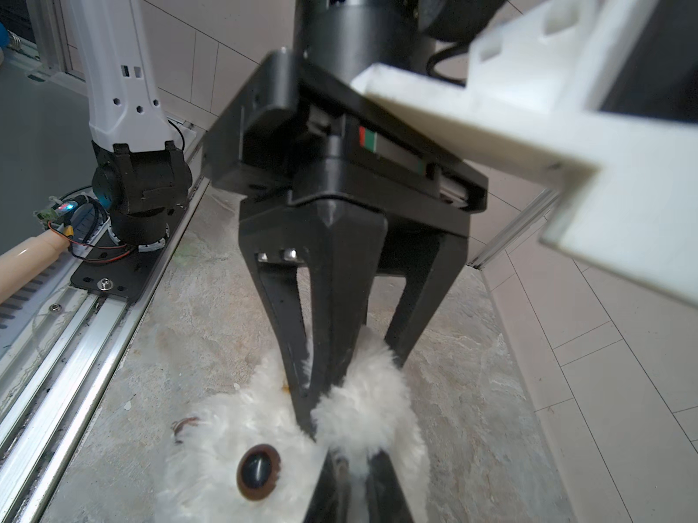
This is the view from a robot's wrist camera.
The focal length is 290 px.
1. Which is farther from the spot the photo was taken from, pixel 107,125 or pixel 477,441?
pixel 477,441
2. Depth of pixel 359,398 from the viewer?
roughly 8.9 cm
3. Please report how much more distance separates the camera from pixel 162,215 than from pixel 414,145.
roughly 31.2 cm
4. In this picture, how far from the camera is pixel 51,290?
roughly 33.8 cm
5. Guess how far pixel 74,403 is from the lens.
roughly 28.9 cm
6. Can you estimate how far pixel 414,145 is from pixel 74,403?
roughly 39.5 cm
